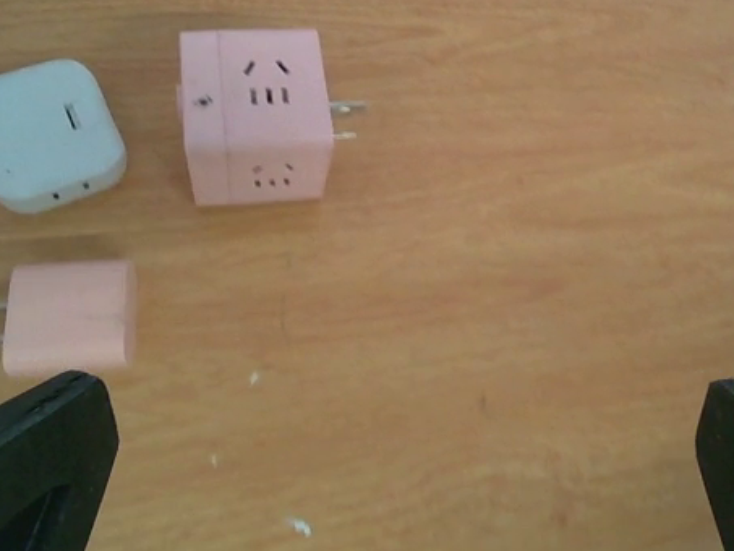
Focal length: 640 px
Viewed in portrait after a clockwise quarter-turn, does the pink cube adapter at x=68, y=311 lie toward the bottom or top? top
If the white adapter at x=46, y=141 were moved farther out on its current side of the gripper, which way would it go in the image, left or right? left
